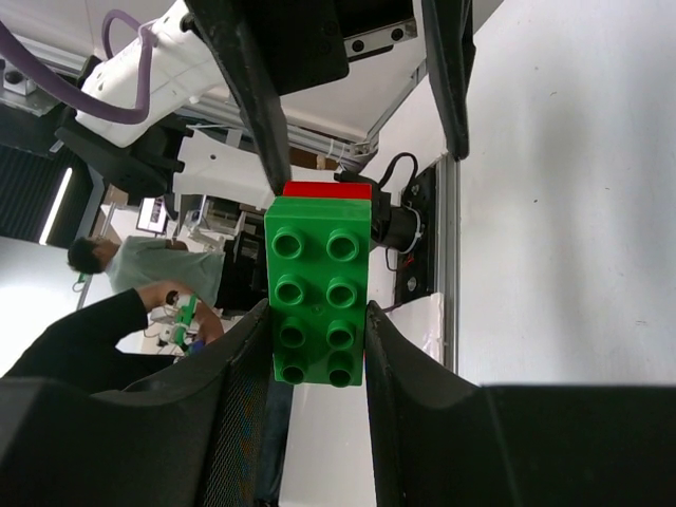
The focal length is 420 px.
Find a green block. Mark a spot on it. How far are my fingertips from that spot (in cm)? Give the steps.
Where the fingertips would meet: pixel (320, 305), depth ~ 14.9 cm
Green block: pixel (318, 238), depth ~ 12.2 cm
Forward = object depth - fingertip depth = 12.2 - 14.9 = -2.7 cm
Right of the fingertips ~ 0.0 cm
Down from the fingertips ~ -2.3 cm
Straight-line distance = sqrt(forward**2 + right**2 + down**2) = sqrt((-2.7)**2 + 0.0**2 + (-2.3)**2) = 3.5 cm
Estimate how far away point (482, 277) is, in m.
0.460
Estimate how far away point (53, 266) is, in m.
3.304
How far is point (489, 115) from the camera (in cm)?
51.6
